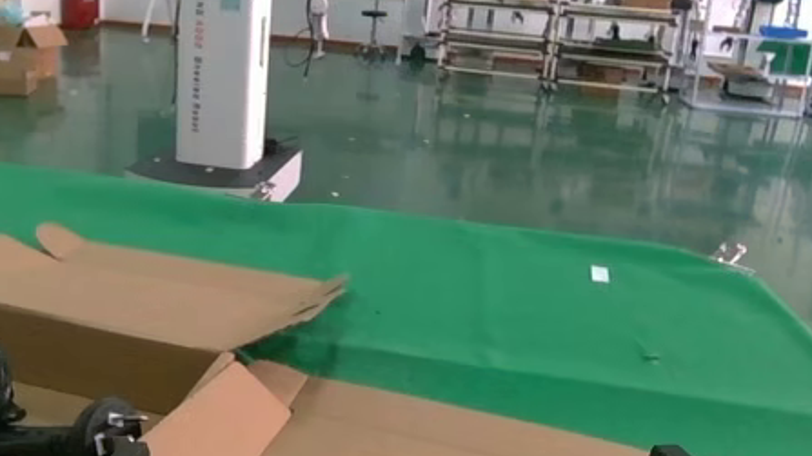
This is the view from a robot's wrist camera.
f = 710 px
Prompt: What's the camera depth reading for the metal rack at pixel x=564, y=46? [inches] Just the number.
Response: 241.3

